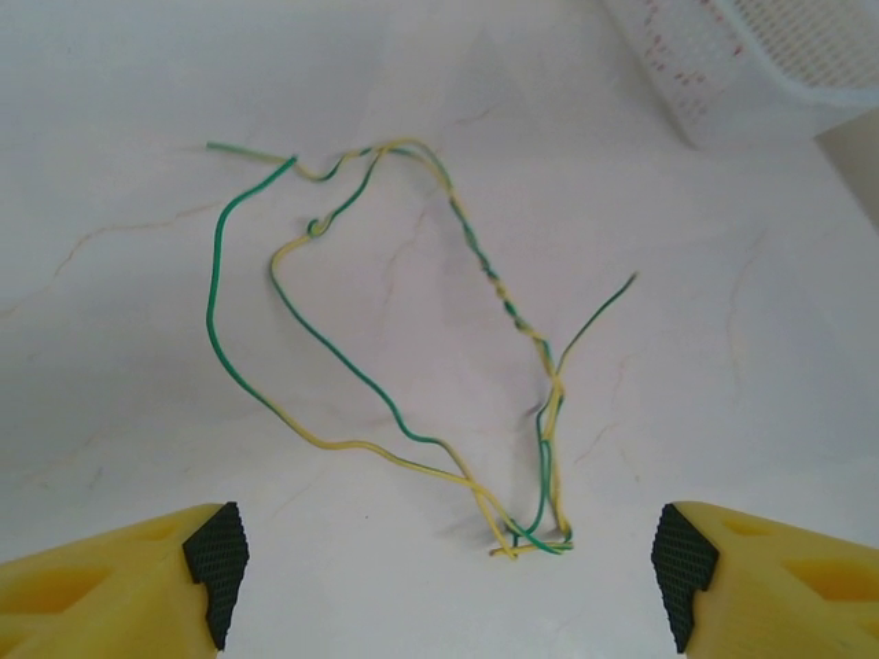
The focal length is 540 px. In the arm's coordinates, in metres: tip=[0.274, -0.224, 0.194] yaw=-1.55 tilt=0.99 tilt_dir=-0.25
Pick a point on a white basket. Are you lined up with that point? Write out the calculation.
White basket: pixel (743, 69)
Where the gripper would land if it went straight down: (299, 579)
Offset right in the image ≈ 0.273 m
Offset up in the image ≈ 0.348 m
Image right, in the arm's axes = (cos(yaw), sin(yaw)) = (cos(-1.55), sin(-1.55)) = (0.021, -1.000)
Image up, in the arm's axes = (-sin(yaw), cos(yaw)) = (1.000, 0.021)
Move = offset right × image right + offset up × image up = 0.273 × (0.021, -1.000) + 0.348 × (1.000, 0.021) = (0.354, -0.266) m
Target = tip + move = (0.274, -0.224) + (0.354, -0.266) = (0.628, -0.490) m
Length of the move = √(0.354² + (-0.266)²) = 0.443 m
Lined up (within 0.02 m)? 0.443 ≥ 0.02, so no
